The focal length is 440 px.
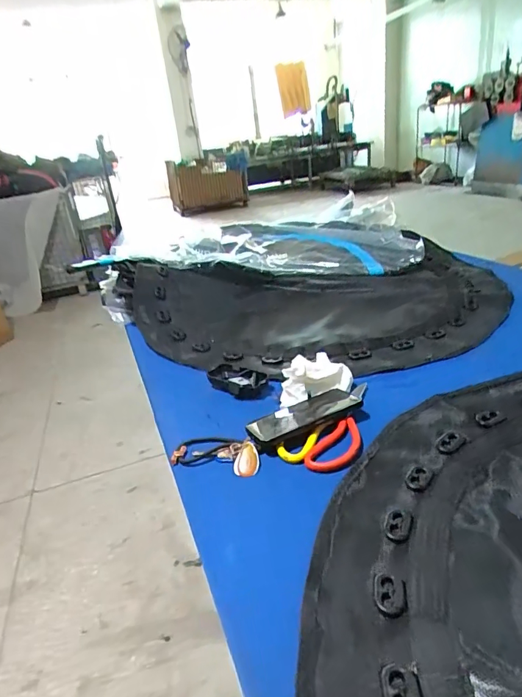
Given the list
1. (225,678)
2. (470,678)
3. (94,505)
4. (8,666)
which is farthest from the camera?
(94,505)

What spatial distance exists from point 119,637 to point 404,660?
104.2 cm

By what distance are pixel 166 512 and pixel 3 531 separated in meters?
0.578

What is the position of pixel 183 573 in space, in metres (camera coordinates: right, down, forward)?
(-0.217, 0.633, 1.251)

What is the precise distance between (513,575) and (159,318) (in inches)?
33.35

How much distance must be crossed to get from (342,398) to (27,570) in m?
1.217

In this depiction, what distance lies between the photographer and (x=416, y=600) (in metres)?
0.391

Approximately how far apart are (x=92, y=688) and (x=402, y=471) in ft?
3.261

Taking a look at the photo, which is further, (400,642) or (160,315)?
(160,315)

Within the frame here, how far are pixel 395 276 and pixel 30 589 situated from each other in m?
1.373

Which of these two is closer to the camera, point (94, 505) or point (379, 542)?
point (379, 542)

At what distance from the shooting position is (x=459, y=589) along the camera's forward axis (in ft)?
1.288

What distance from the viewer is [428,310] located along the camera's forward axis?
96.4 centimetres

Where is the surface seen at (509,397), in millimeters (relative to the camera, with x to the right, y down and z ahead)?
(368, 73, 657)

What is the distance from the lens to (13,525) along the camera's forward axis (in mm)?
1548

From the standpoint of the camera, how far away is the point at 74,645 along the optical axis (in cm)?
113.5

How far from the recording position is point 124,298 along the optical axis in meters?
1.069

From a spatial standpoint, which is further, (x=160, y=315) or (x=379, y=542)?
(x=160, y=315)

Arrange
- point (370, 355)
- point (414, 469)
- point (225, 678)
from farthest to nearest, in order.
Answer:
point (225, 678) > point (370, 355) > point (414, 469)

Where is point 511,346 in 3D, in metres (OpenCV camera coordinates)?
(0.457, -0.003, 0.812)

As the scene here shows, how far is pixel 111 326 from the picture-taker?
2814 millimetres

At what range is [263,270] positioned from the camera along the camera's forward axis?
1.228 m

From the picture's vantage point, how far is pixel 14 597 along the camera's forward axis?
1276 mm
